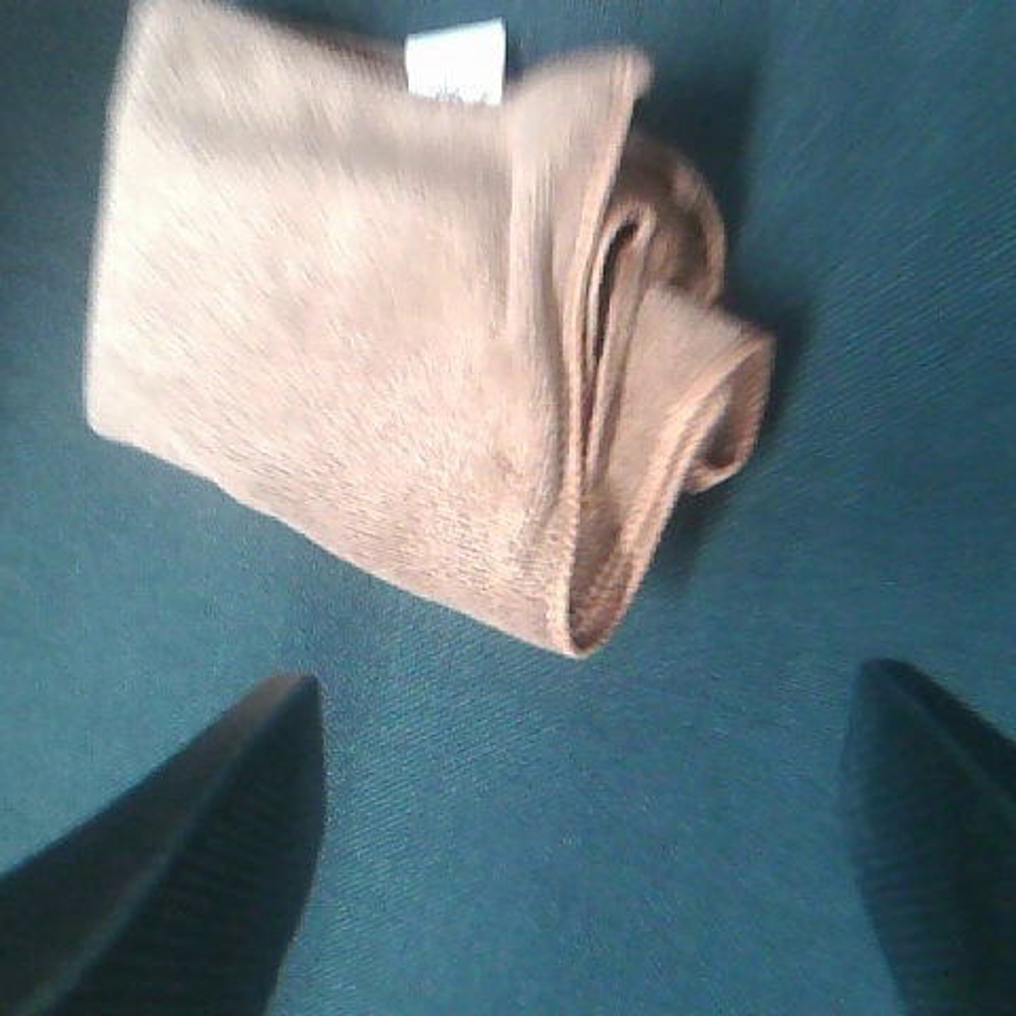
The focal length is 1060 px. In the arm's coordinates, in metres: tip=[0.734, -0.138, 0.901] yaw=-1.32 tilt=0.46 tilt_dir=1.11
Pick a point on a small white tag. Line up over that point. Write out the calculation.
Small white tag: at (460, 56)
Spot straight below the gripper: (770, 564)
Offset right in the picture ~ -0.077 m
Offset up in the picture ~ 0.123 m
Picture right, in the arm's axes = (cos(yaw), sin(yaw)) = (cos(-1.32), sin(-1.32)) = (0.248, -0.969)
Picture up, in the arm's axes = (-sin(yaw), cos(yaw)) = (0.969, 0.248)
Move = offset right * picture right + offset up * picture up = -0.077 * (0.248, -0.969) + 0.123 * (0.969, 0.248) = (0.100, 0.105) m
New position = tip + move = (0.734, -0.138) + (0.100, 0.105) = (0.834, -0.033) m
Distance to move = sqrt(0.100**2 + 0.105**2) = 0.145 m
Lined up before moving (within 0.02 m)? 0.145 >= 0.02, so no
